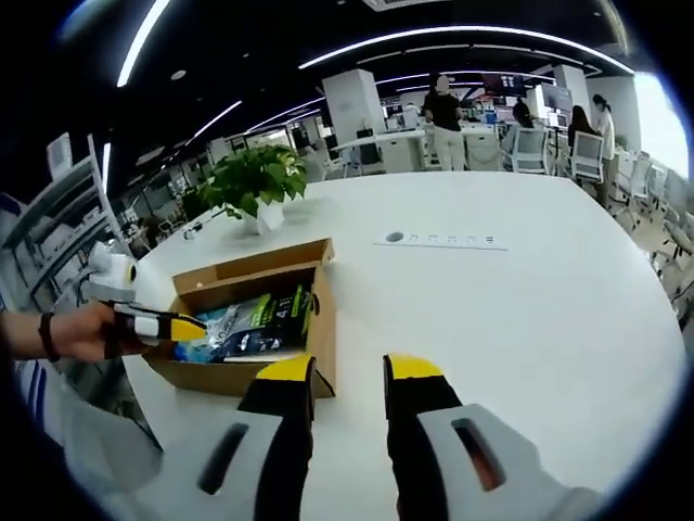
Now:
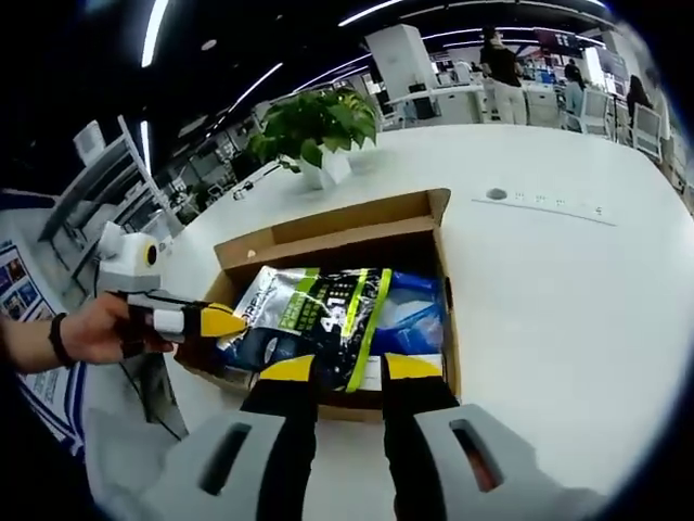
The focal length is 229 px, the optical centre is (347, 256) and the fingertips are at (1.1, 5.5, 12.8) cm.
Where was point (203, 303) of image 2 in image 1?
[172, 314]
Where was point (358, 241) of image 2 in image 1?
[269, 275]
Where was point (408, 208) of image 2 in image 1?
[315, 253]
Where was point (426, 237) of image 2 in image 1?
[312, 272]
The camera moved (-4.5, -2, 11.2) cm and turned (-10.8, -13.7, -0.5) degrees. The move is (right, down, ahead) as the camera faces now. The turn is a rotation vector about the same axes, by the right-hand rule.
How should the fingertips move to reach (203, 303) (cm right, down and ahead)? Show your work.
Match in image 1: (172, 314)
Lens distortion: too large to triangulate
Depth by eye ≈ 21.2 cm
Right of the camera ≈ -15.9 cm
Down from the camera ≈ 5.2 cm
From the fingertips = (right, down, depth) − fingertips = (-15.9, 5.2, 21.2) − (1.1, 5.5, 12.8) = (-17.0, -0.3, 8.4) cm
Is that point where the fingertips would close? no
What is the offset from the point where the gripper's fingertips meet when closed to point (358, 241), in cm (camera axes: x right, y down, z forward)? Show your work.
Match in image 1: (269, 275)
Lens distortion: too large to triangulate
Depth by eye ≈ 22.2 cm
Right of the camera = (x − centre x) × depth ÷ focal length = (358 − 347) × 22.2 ÷ 229 = 1.1 cm
Down from the camera = (y − centre y) × depth ÷ focal length = (241 − 256) × 22.2 ÷ 229 = -1.5 cm
From the fingertips = (right, down, depth) − fingertips = (1.1, -1.5, 22.2) − (1.1, 5.5, 12.8) = (0.0, -7.0, 9.4) cm
Is that point where the fingertips would close? no
